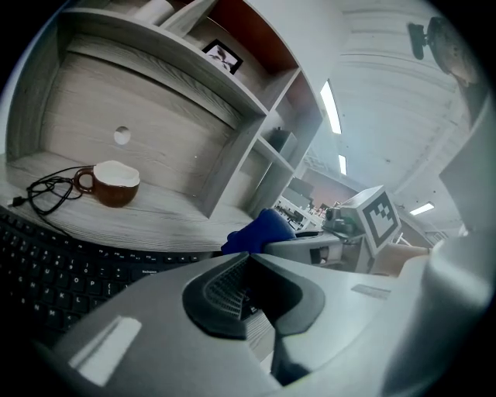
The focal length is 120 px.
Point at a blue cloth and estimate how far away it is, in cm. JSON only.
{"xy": [269, 228], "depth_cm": 16.8}
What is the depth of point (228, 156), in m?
0.348
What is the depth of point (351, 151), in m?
2.586
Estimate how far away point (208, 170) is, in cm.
40.4
